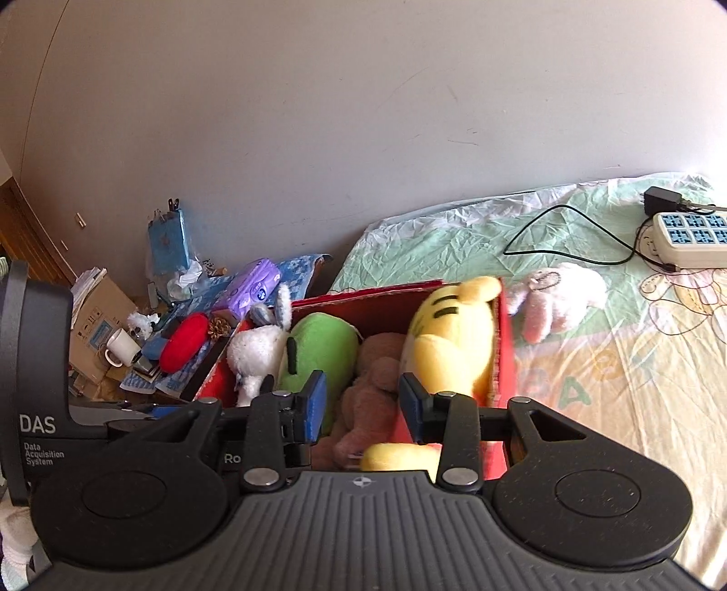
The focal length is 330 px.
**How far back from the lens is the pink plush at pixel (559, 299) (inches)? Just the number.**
12.2

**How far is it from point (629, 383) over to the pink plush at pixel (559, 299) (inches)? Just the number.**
4.8

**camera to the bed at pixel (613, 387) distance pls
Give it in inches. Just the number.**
10.5

